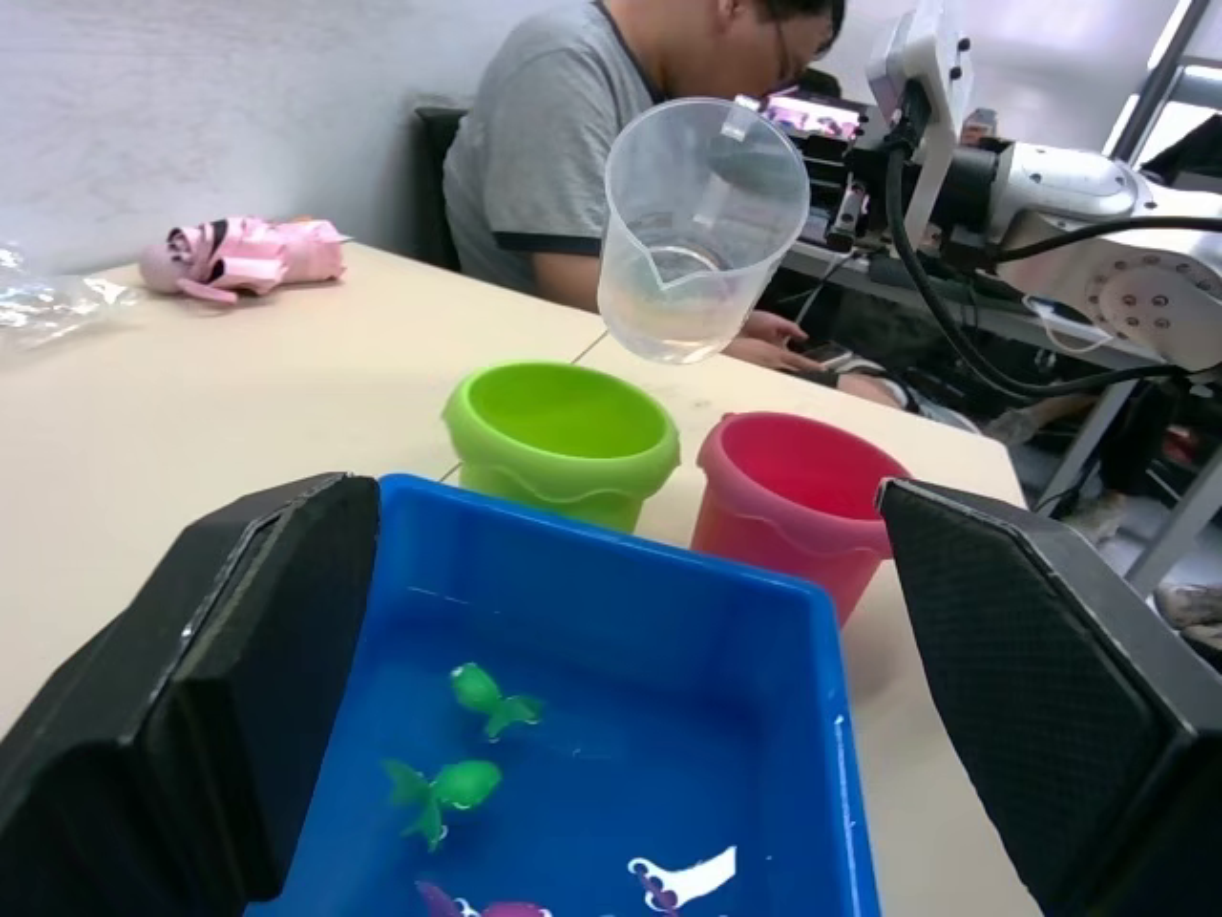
Suppose both were swapped for identical balls at the same spots. Which ball would appear larger, the green fish @ (464, 784) or the pink toy fish @ (214, 258)? -> The green fish.
If the green fish @ (464, 784) were pushed straight away from the pink toy fish @ (214, 258), which way would it move from the camera's view, left or right? -> Right.
Zoomed in at the top of this image and scrolling down, which of the pink toy fish @ (214, 258) or the green fish @ (464, 784) comes into view first? -> The pink toy fish.
To centre the pink toy fish @ (214, 258) in the frame, would a left or right pan of the camera help? -> Left.
